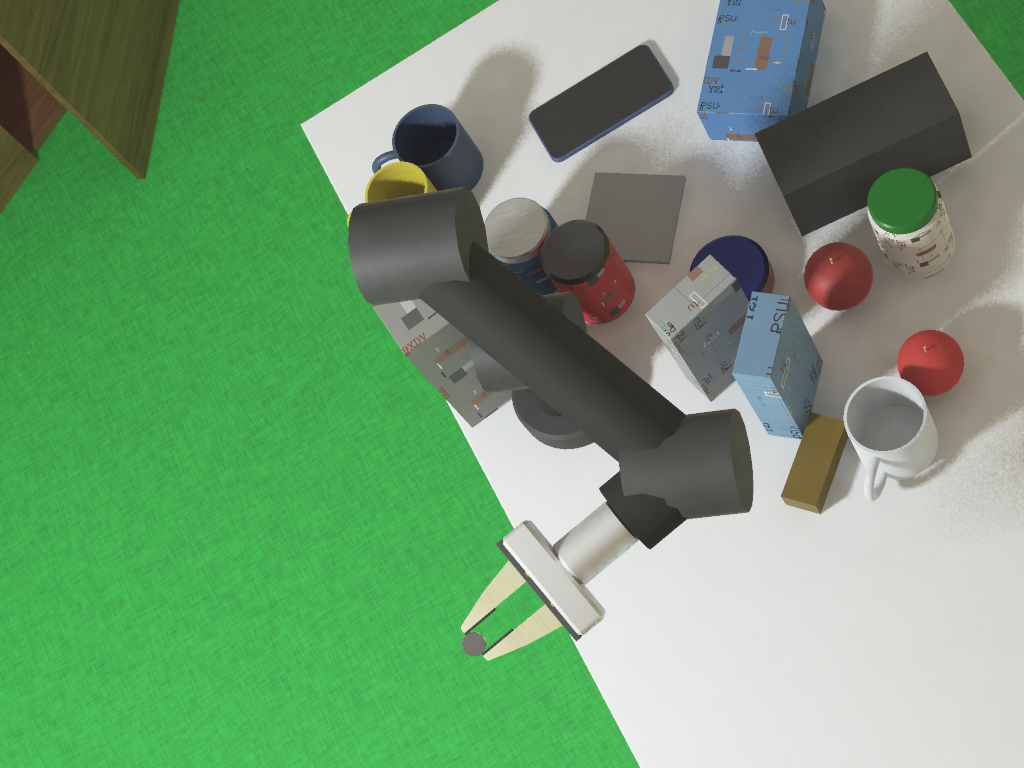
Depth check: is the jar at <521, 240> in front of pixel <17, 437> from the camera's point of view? yes
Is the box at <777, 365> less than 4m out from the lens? yes
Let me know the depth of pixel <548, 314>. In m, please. Approximately 1.90m.
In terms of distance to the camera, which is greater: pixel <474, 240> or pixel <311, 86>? That's pixel <311, 86>.
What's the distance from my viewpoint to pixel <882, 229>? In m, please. It's 2.20m away.
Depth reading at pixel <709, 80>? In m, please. I'd estimate 2.37m.
